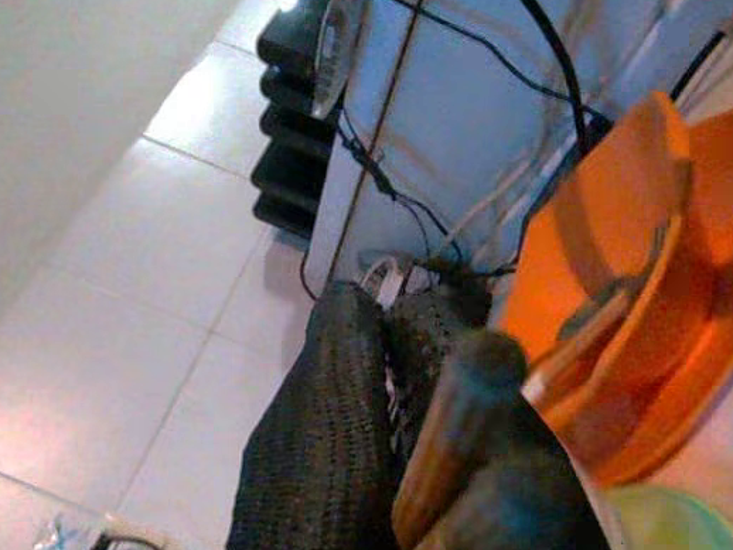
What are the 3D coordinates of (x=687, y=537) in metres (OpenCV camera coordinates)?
(0.119, 0.098, 0.216)

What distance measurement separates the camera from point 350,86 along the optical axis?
0.502 m

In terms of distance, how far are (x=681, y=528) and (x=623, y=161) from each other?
20.6 cm

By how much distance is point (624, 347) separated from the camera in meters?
0.252

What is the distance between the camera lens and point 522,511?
62 millimetres

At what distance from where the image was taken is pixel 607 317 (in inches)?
11.99

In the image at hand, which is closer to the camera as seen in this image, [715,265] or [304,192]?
[715,265]

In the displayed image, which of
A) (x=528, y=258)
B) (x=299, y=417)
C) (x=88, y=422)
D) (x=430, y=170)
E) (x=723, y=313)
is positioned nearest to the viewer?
(x=299, y=417)

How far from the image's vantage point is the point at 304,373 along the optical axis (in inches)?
2.82

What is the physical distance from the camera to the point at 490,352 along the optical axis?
6.4 cm

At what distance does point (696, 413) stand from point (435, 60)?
0.321 m

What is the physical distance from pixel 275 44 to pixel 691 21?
371 millimetres

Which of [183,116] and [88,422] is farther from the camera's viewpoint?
[183,116]

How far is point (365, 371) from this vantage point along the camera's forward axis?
71 mm

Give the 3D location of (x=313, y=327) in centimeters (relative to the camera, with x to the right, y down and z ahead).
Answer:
(-0.8, 0.8, 8.4)

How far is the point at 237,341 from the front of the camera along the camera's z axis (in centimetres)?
83.7

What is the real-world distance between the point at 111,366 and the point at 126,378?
2.9 cm

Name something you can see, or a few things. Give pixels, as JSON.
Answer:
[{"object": "wooden handle", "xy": [454, 429]}]
